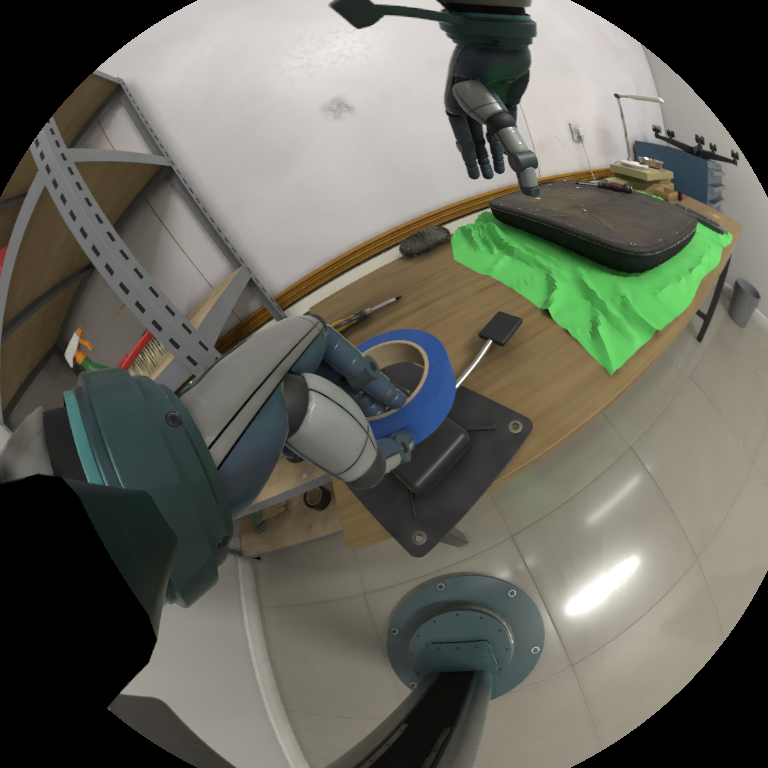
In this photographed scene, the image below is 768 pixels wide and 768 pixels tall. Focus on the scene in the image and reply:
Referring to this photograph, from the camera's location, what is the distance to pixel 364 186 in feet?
1.897

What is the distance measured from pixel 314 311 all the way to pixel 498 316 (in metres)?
0.490

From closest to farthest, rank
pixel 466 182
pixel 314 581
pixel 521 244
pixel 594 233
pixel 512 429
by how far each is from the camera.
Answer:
pixel 512 429, pixel 594 233, pixel 521 244, pixel 466 182, pixel 314 581

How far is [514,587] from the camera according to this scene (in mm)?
568

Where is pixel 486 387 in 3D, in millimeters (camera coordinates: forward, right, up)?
(299, 126, -4)

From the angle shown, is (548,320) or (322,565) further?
(322,565)

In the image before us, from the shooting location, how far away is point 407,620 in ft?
2.038

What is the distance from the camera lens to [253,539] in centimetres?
100.3

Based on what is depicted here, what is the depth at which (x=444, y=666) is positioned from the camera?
404 mm

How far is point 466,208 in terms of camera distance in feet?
2.196

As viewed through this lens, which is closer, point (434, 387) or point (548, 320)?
point (434, 387)

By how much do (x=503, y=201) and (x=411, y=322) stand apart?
1.579 ft

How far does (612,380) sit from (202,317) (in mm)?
605

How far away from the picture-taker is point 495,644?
411 mm

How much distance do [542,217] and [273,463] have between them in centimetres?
61.6

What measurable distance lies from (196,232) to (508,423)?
862 millimetres

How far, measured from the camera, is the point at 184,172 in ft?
1.229

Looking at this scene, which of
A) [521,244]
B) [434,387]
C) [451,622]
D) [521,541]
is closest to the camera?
[434,387]

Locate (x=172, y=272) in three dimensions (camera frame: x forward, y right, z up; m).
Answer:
(0.547, -0.648, 0.342)

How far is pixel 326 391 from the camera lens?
0.086m

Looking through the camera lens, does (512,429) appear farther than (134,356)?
No

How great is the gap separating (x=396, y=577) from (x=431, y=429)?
926 millimetres

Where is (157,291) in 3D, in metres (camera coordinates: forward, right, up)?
(0.242, -0.314, 0.128)
